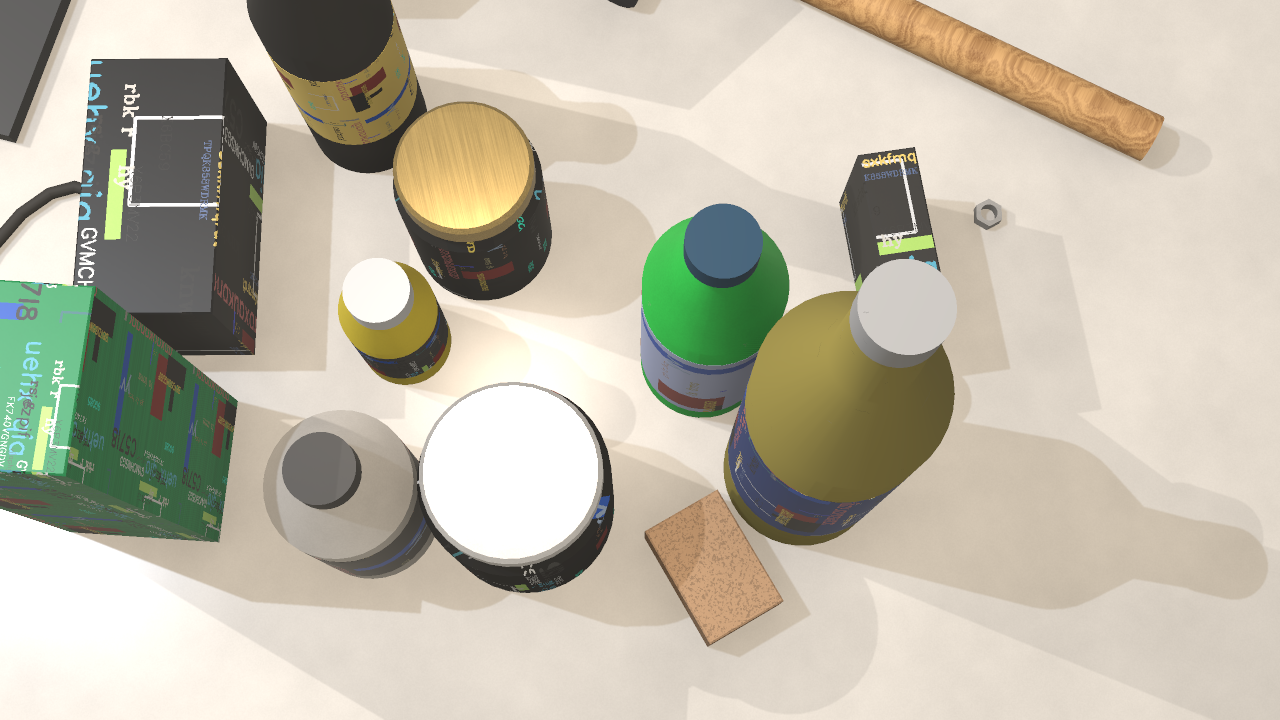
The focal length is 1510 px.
For the log: distance between the box seen at column 174, row 199 and the nut seen at column 991, row 207?
(A) 15.8 inches
(B) 7.5 inches
(C) 1.7 inches
(D) 3.5 inches
Answer: A
Distance between the bottle seen at column 843, row 404 and the point at column 1259, row 654 please
(A) 6.3 inches
(B) 13.1 inches
Answer: B
which is nearer, the nut seen at column 991, row 207 or the jar seen at column 517, row 486
(A) the nut
(B) the jar
Answer: B
